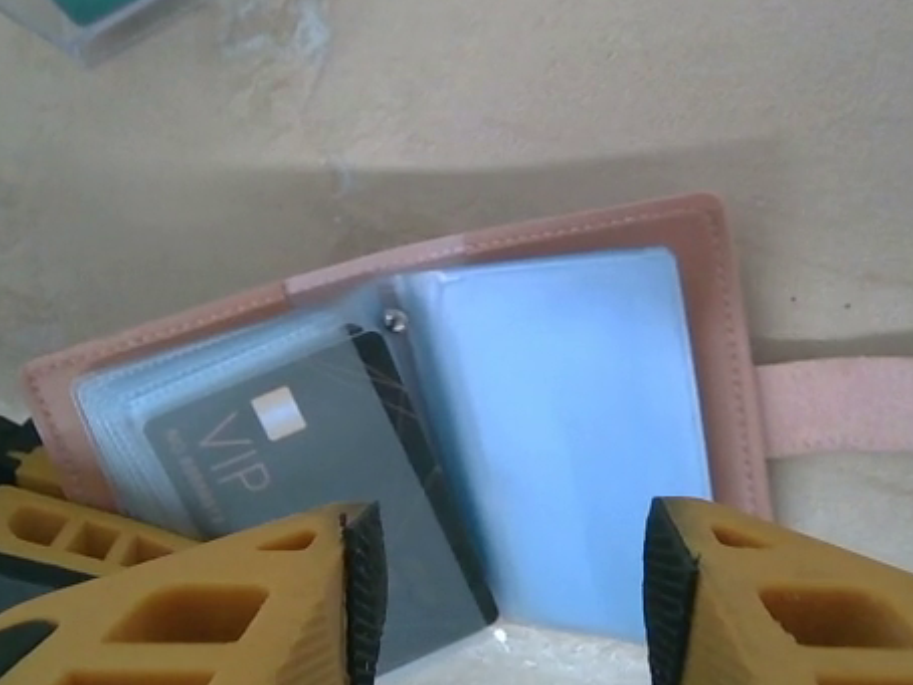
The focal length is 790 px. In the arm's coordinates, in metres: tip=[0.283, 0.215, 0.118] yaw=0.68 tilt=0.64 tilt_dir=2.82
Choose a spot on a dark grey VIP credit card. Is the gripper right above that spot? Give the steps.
Dark grey VIP credit card: pixel (304, 477)
Spot straight below the gripper: (656, 431)
Error right in the picture ≈ -0.072 m
Error up in the picture ≈ -0.011 m
Picture right, in the arm's axes = (cos(yaw), sin(yaw)) = (cos(0.68), sin(0.68)) = (0.778, 0.629)
Picture up, in the arm's axes = (-sin(yaw), cos(yaw)) = (-0.629, 0.778)
Move = error right × picture right + error up × picture up = -0.072 × (0.778, 0.629) + (-0.011) × (-0.629, 0.778) = (-0.049, -0.054) m
New position = tip + move = (0.283, 0.215) + (-0.049, -0.054) = (0.234, 0.161) m
Length of the move = √((-0.049)² + (-0.054)²) = 0.073 m
Lined up (within 0.02 m)? 0.073 ≥ 0.02, so no
